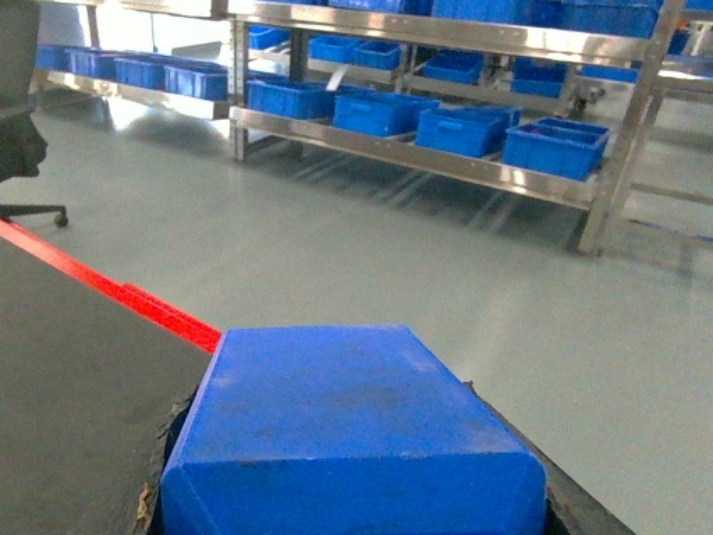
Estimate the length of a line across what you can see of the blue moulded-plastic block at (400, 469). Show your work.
True size ≈ 4.5 cm
Edges: (166, 469), (543, 469)
Size in pixels = 543 - 166 = 377 px
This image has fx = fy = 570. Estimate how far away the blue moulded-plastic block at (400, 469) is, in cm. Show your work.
Distance = focal length * true size / size in pixels = 570 * 4.5 / 377 = 6.8 cm
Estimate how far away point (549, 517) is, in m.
0.067
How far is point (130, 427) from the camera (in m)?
0.505
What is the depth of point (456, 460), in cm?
6.5
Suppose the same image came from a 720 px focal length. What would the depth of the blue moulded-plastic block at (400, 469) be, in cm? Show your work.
Distance = focal length * true size / size in pixels = 720 * 4.5 / 377 = 8.6 cm
